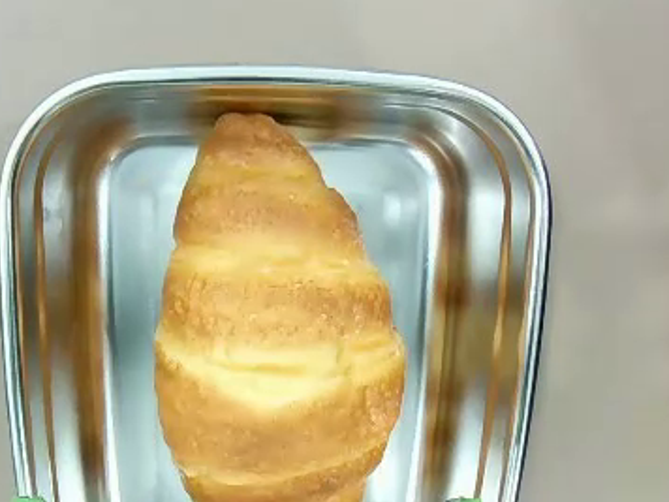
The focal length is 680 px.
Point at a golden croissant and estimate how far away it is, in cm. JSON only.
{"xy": [279, 358], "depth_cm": 16.0}
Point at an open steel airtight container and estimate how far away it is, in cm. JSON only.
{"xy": [47, 425], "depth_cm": 17.1}
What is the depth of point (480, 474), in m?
0.178
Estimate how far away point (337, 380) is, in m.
0.162
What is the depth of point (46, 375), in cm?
17.0
